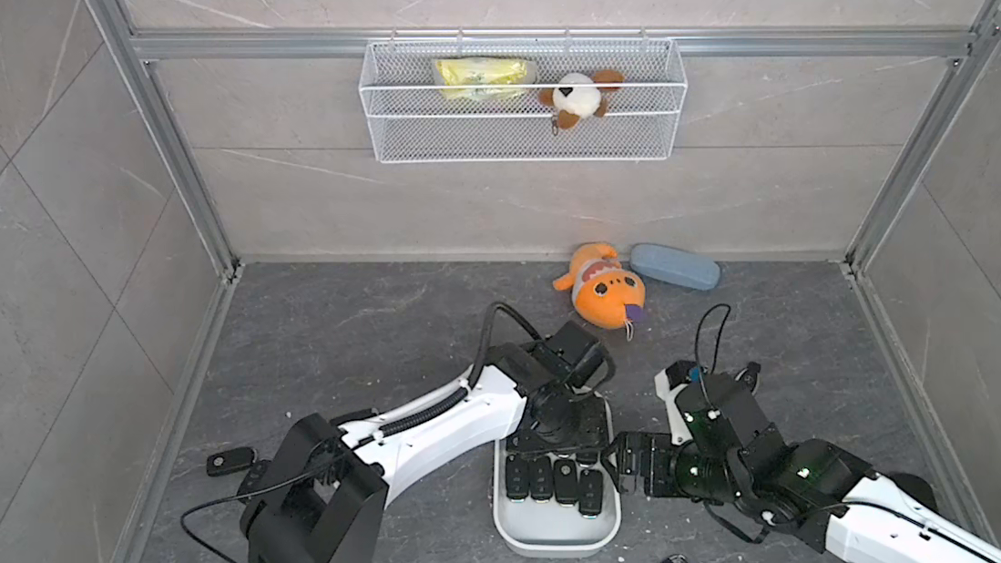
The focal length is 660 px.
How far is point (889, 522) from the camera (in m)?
0.507
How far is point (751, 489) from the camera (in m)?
0.589
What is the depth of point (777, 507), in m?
0.550
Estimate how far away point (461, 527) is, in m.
0.907
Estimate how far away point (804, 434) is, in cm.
101.6
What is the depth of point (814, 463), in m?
0.564
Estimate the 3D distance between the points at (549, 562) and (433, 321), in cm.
45.3
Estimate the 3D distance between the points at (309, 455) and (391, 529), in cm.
45.0
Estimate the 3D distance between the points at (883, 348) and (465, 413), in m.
0.881
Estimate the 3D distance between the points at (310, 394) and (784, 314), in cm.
80.9
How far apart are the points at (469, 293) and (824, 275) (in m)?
0.655
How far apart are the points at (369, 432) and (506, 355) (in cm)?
18.3
